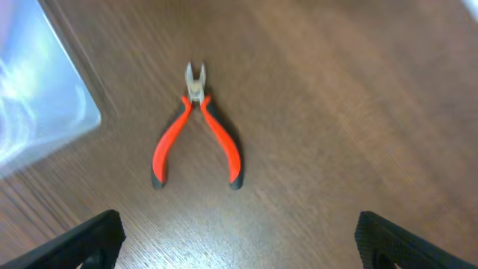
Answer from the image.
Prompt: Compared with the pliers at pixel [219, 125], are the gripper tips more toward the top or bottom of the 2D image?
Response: bottom

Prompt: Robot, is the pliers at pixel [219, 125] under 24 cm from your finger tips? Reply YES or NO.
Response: YES

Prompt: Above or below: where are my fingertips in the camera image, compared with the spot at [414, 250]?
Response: above

